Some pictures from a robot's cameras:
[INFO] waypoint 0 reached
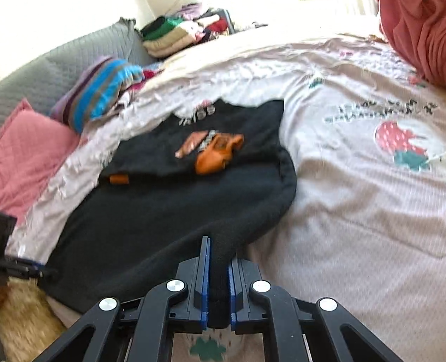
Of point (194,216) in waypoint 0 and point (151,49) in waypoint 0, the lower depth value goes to point (194,216) in waypoint 0.
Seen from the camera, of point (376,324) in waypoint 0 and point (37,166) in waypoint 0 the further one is point (37,166) in waypoint 0.
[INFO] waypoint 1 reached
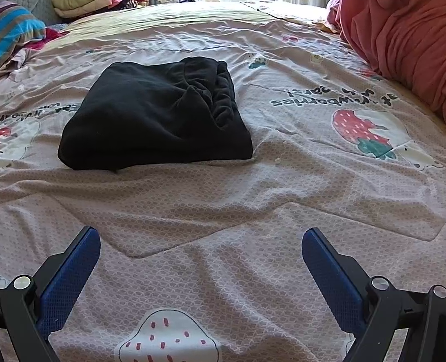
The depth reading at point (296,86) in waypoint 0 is 457 mm.
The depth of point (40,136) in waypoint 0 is 704 mm.
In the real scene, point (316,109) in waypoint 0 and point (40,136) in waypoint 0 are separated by 1047 mm, point to point.
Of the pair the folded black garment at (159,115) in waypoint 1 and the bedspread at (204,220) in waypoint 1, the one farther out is the folded black garment.
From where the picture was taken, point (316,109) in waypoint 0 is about 364 mm away.
